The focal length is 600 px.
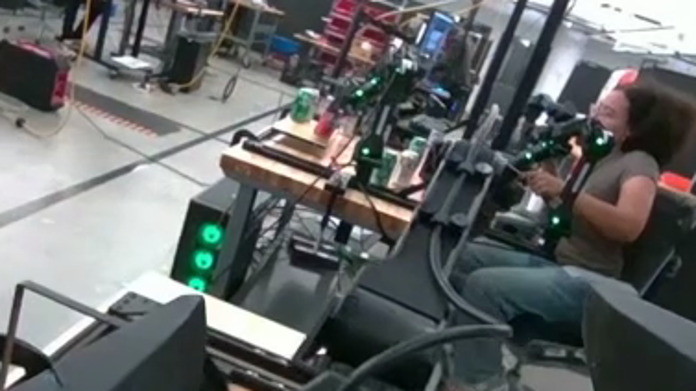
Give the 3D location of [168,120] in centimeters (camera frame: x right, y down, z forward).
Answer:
(-150.4, -62.5, 497.7)

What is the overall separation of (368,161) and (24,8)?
194.18 inches

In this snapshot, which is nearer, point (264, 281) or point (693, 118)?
point (693, 118)

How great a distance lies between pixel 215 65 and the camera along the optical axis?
6.160 meters

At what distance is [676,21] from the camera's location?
4849 millimetres

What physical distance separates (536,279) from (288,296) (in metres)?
1.126

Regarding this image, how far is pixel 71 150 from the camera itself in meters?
3.817

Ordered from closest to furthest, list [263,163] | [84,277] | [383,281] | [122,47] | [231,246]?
[383,281] → [263,163] → [231,246] → [84,277] → [122,47]

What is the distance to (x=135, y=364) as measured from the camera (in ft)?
0.243

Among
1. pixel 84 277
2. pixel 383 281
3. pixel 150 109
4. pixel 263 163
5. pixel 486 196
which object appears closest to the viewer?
pixel 383 281

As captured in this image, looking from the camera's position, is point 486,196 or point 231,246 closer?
point 486,196

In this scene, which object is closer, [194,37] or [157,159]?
[157,159]

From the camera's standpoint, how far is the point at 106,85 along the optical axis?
5331 mm

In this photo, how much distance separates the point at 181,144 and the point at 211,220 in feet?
8.133

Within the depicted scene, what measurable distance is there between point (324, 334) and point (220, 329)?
548mm

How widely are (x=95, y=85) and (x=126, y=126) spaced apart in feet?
3.133

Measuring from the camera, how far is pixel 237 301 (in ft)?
7.888

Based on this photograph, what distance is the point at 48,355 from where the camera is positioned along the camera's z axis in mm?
661

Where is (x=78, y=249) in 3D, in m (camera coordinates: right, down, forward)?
(-1.238, 0.249, 2.680)

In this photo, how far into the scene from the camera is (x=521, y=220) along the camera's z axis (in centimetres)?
214.4

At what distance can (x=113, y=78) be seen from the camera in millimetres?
5584

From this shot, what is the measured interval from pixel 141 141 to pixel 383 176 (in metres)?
2.986

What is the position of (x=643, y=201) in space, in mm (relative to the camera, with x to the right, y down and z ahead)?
(938, 22, 1934)
